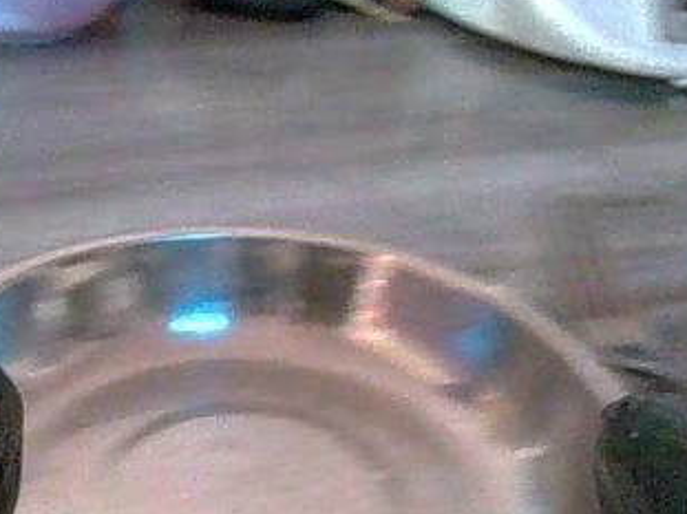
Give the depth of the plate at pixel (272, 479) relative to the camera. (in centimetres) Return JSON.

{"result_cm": 20.0}

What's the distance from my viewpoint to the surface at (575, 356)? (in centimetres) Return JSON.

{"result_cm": 21.3}

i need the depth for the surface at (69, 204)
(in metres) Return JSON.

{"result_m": 0.331}

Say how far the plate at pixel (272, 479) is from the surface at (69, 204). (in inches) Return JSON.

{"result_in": 6.8}

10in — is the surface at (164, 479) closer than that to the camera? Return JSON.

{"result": true}

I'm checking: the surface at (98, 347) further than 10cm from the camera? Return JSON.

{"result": true}

